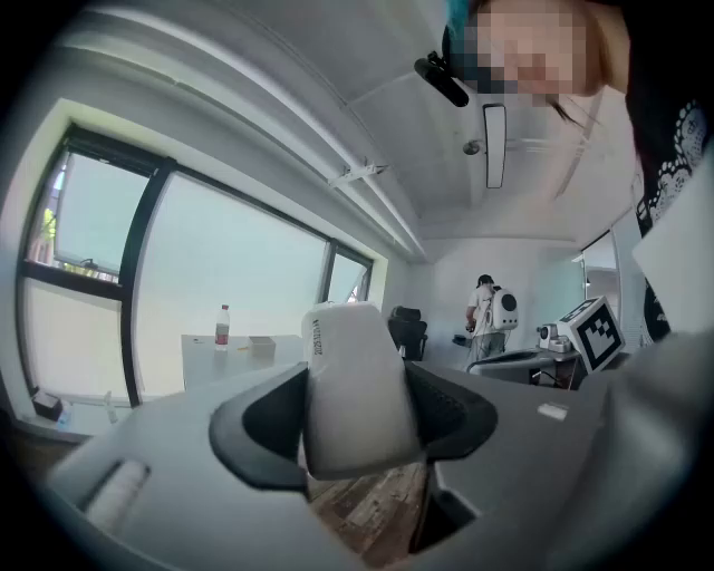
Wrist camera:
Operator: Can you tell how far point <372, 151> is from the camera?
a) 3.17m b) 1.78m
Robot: b)
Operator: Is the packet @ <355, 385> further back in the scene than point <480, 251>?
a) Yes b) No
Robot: b)
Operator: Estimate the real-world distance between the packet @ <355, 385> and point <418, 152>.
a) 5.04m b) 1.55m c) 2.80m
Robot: c)
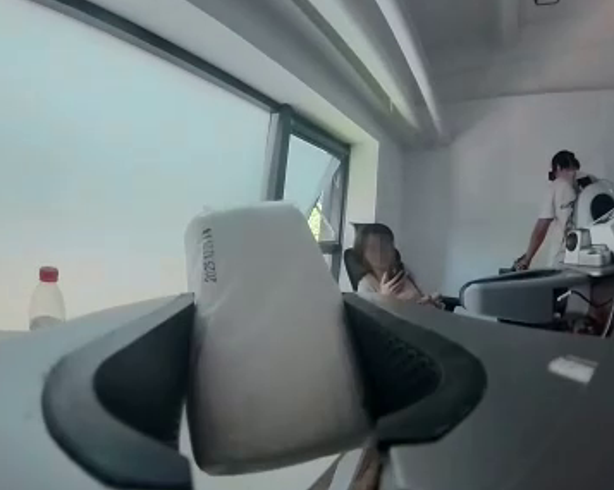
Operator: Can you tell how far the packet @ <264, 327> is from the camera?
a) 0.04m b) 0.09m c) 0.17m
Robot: b)
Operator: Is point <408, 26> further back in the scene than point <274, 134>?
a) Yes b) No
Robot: b)
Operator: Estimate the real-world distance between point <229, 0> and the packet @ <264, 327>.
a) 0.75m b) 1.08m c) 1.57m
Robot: b)
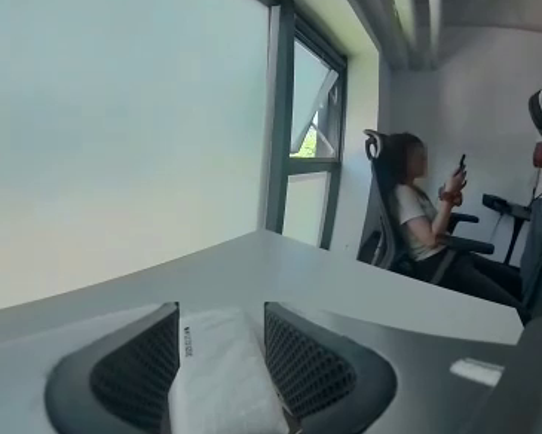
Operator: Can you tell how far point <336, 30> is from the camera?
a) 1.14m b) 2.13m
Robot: a)
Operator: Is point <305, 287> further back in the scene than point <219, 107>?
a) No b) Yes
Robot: a)
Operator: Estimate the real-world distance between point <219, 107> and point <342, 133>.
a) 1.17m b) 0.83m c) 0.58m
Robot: a)
